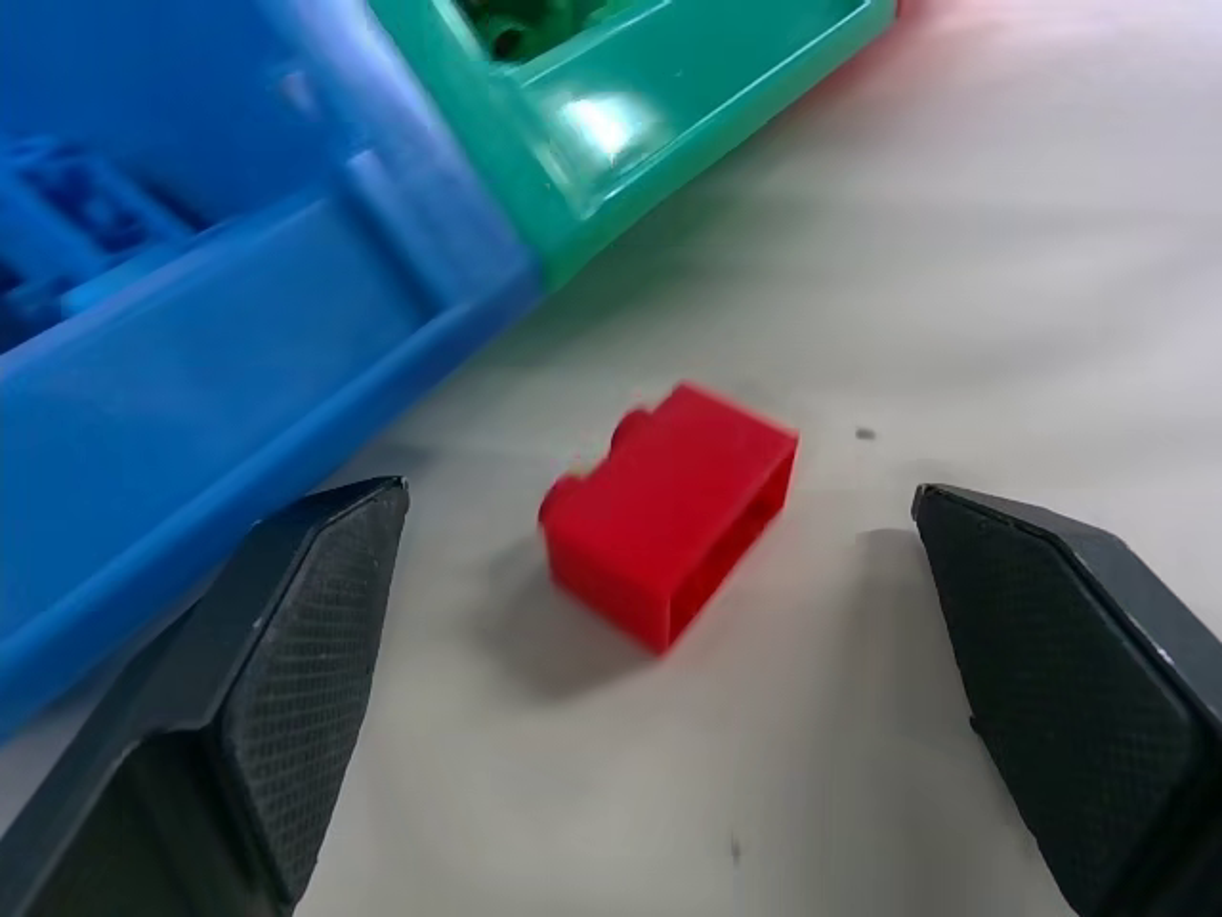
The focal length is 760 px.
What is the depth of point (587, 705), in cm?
9.5
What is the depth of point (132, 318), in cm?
7.4
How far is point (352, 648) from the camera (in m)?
0.079
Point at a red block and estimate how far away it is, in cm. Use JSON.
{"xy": [646, 533], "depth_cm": 9.0}
